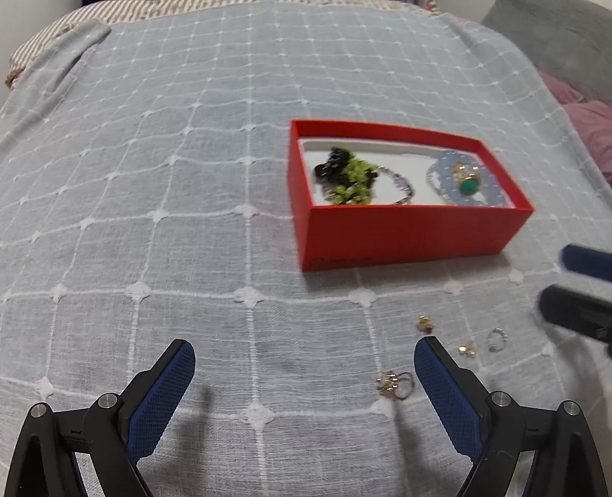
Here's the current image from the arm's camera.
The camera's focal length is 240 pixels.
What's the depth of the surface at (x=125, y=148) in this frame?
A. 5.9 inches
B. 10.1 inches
B

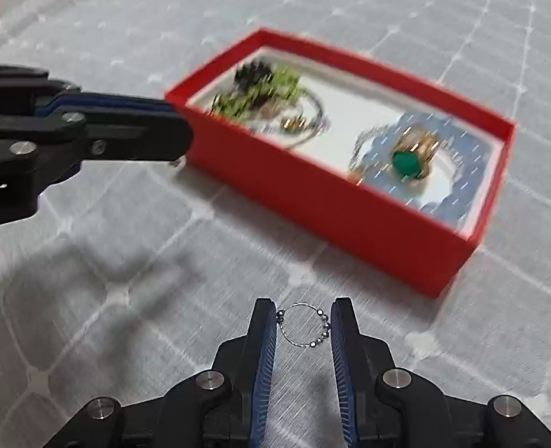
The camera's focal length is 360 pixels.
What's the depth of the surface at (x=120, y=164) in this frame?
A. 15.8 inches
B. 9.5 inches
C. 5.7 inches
B

